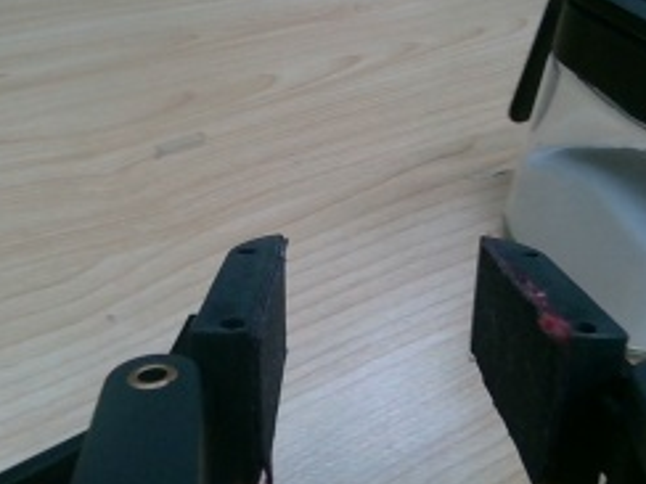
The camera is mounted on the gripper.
How far does the camera sit from pixel (504, 38)?
~32.7 cm

How far are pixel (313, 194) and pixel (644, 189) from each other?
~11.1 cm

Estimate the distance from the camera to pixel (528, 286).
~8.4 cm

